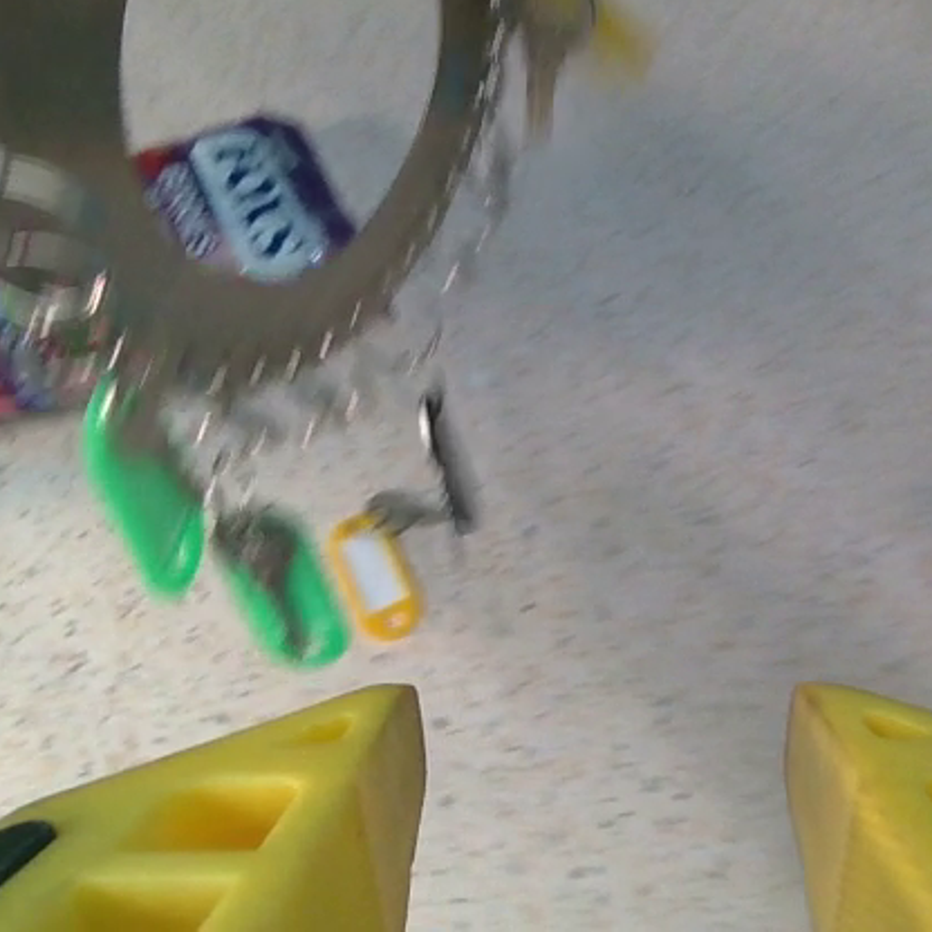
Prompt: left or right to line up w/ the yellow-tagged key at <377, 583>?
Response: Left, no doubt.

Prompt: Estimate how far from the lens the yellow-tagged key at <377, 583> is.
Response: It's 31 cm away.

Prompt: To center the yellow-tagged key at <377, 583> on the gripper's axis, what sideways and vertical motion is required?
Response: Move 8 cm left and 12 cm down.

